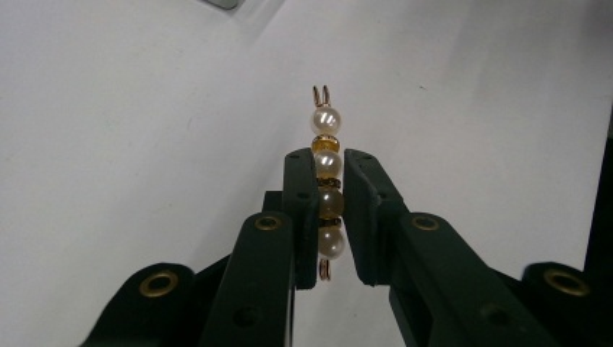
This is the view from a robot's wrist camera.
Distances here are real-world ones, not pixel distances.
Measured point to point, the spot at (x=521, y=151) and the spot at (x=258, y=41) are 18 cm apart.
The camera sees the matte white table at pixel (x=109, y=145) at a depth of 18 cm.
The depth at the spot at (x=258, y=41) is 21 cm.
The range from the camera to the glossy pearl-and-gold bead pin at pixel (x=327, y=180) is 10 cm.
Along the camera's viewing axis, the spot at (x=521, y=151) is 20 cm out.
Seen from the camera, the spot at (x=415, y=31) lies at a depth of 22 cm.
